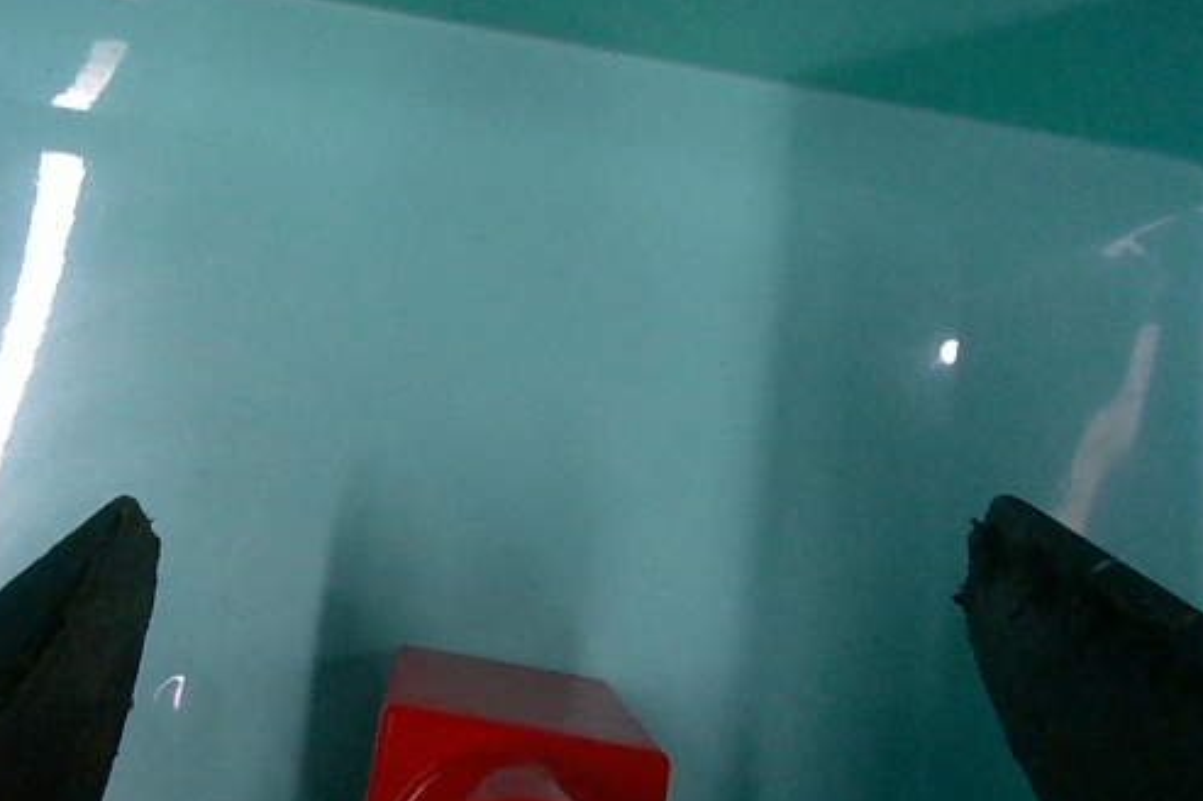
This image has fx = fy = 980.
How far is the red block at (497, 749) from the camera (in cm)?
9.9
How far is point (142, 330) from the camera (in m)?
0.144
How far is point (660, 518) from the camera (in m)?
0.140
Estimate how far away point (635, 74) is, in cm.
15.3
